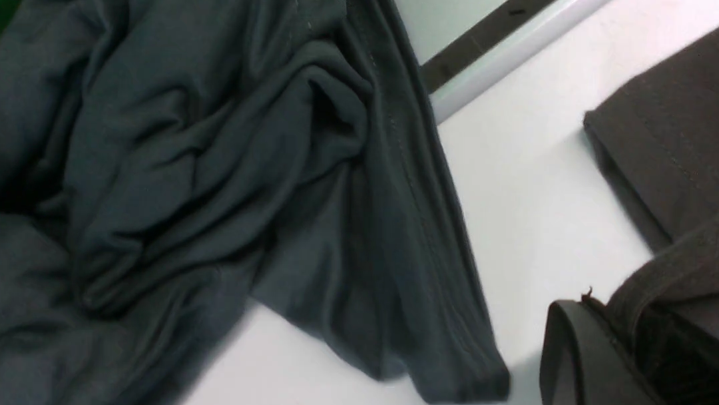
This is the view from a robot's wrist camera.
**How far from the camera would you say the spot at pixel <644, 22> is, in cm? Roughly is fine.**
19

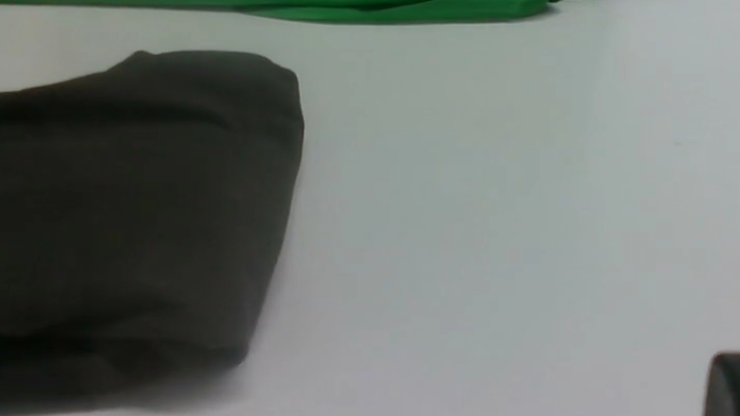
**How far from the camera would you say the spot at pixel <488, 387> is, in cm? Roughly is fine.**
35

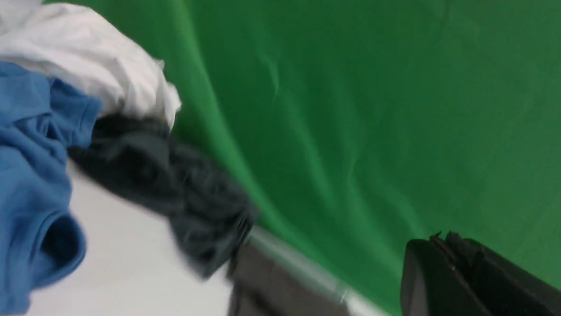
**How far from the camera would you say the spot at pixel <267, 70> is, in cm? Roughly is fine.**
63

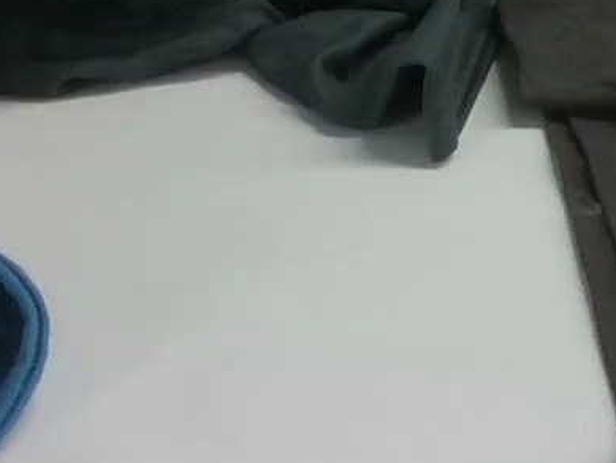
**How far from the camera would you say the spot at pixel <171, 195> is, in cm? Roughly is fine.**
45

